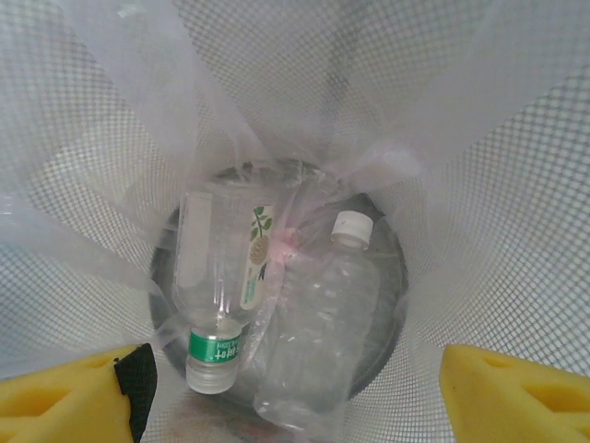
est. distance the white-capped bottle at (323, 318) to the surface at (561, 361) ... 0.20 metres
distance camera to the white-capped bottle at (323, 318) ... 0.31 metres
camera depth of the surface at (335, 138) ... 0.22 metres
depth of the surface at (353, 339) ... 0.31 metres
